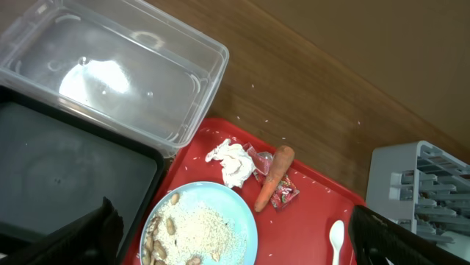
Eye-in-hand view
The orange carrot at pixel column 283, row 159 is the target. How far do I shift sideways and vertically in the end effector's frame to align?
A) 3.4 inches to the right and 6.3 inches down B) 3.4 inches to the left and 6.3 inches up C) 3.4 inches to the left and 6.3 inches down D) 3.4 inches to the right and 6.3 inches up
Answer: A) 3.4 inches to the right and 6.3 inches down
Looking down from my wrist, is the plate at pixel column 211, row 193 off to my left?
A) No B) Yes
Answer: B) Yes
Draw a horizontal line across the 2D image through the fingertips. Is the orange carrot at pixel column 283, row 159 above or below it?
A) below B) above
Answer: B) above
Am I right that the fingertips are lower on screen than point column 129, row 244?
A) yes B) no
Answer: B) no
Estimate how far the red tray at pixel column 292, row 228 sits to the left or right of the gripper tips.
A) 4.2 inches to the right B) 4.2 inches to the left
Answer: A) 4.2 inches to the right
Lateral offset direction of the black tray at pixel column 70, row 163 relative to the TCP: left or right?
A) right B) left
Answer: B) left
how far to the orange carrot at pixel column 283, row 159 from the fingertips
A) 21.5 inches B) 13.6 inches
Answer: B) 13.6 inches
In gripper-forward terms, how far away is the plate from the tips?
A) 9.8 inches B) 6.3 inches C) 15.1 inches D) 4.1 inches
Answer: A) 9.8 inches
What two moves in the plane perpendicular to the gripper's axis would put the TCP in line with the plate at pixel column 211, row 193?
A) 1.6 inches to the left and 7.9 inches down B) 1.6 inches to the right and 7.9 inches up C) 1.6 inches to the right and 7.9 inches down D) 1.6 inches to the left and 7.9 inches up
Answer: A) 1.6 inches to the left and 7.9 inches down
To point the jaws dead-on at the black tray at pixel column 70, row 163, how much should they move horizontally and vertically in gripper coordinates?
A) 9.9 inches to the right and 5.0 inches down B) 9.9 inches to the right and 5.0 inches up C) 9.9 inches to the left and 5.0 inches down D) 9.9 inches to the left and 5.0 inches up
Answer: C) 9.9 inches to the left and 5.0 inches down
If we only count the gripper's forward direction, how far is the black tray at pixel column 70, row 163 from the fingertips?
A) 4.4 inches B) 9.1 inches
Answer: B) 9.1 inches
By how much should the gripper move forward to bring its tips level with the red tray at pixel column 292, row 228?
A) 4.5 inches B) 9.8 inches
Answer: B) 9.8 inches
